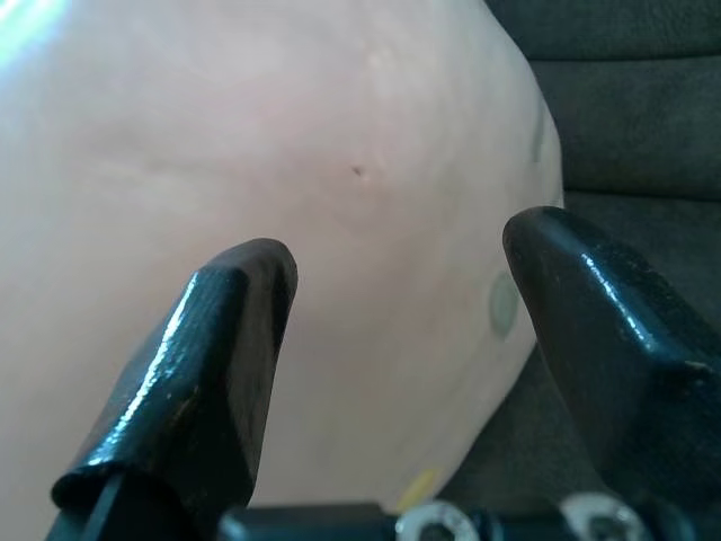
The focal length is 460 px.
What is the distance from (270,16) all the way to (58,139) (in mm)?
76

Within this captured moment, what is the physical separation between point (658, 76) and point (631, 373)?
359mm

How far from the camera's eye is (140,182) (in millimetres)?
120

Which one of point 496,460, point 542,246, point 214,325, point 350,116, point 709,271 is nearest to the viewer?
point 214,325

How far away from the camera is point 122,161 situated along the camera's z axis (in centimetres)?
11.9

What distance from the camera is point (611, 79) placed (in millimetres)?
343

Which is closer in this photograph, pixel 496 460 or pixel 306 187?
pixel 306 187

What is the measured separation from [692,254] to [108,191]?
1.417ft

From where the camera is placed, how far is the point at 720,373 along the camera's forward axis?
2.12 inches

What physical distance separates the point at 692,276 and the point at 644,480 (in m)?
0.383

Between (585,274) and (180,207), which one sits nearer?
(585,274)

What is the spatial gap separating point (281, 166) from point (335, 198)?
0.064 ft

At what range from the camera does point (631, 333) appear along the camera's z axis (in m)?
0.060

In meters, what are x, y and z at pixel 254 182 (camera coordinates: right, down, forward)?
(-0.031, -0.023, 0.130)

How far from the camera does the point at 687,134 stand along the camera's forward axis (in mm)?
343

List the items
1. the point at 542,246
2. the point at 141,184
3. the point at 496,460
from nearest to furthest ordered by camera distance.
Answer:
the point at 542,246 → the point at 141,184 → the point at 496,460

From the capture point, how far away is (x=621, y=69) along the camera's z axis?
0.337 m

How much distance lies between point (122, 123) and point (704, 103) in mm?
386

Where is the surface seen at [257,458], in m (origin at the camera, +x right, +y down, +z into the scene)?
(-0.017, 0.032, 0.076)

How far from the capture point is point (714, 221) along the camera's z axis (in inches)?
14.62

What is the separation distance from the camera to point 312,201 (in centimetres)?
13.9

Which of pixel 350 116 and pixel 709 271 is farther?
pixel 709 271

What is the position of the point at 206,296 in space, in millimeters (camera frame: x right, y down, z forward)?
(-23, 5, 67)
